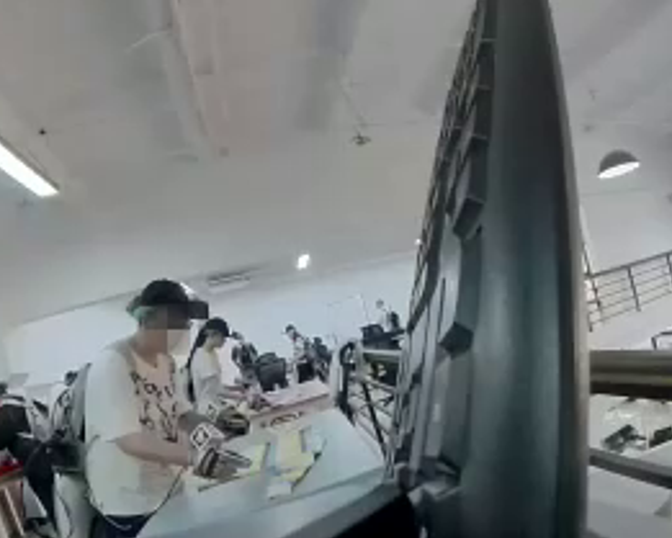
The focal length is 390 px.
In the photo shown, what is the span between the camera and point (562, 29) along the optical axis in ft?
9.832

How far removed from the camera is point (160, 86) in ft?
10.062

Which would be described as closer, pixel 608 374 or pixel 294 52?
pixel 608 374

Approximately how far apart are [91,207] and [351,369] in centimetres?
369.1

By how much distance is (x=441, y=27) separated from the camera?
3.042 meters

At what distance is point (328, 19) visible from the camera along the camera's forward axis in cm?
281.6

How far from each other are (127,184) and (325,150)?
89.25 inches

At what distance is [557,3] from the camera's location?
270.5 centimetres

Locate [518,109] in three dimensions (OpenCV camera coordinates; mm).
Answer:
(45, -42, 89)

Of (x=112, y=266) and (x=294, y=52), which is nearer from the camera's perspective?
(x=294, y=52)

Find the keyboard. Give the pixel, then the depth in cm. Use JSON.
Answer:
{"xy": [498, 335], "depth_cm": 7.6}

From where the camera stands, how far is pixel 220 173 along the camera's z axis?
14.596 ft

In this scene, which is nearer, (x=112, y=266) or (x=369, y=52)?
(x=369, y=52)

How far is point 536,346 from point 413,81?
4.202m

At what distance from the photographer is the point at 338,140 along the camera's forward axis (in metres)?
4.569

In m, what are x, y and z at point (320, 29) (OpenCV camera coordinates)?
(-0.196, -1.888, 2.910)

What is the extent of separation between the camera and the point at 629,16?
271.6cm

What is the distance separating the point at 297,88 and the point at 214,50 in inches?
35.30
